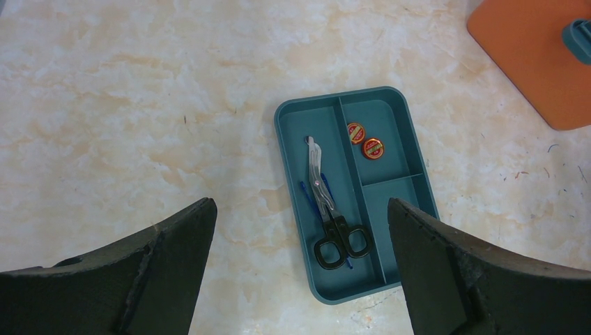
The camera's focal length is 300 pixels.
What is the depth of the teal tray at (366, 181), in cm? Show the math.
Real size ≈ 21.7 cm
Edge pixels: (339, 93), (382, 289)
Size in the image = sqrt((382 - 339)^2 + (289 - 93)^2) = 201 px
Distance from the camera = focal length * real size / size in the image = 300 * 21.7 / 201 = 32.4 cm
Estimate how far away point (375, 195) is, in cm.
35.0
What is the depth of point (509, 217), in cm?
37.2
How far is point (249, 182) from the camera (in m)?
0.33
